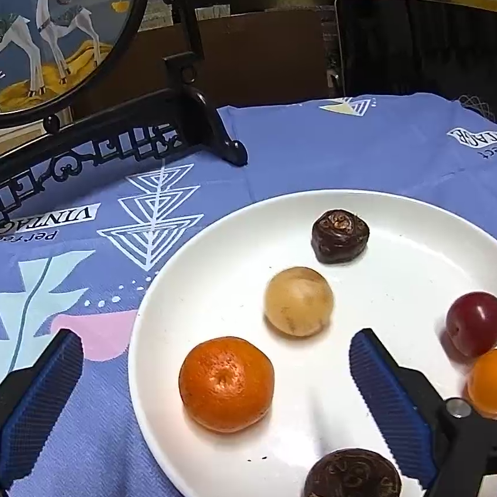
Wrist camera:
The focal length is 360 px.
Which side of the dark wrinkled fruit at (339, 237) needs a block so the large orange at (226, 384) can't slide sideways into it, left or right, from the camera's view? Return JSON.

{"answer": "left"}

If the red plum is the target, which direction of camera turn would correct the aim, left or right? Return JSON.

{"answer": "right"}

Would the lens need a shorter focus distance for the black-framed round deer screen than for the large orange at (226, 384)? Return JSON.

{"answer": "no"}

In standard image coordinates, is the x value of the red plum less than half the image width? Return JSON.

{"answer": "no"}

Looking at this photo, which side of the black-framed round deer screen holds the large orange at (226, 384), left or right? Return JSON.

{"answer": "right"}

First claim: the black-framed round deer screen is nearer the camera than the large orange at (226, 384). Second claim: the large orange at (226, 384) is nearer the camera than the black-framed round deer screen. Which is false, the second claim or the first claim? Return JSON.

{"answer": "the first claim"}

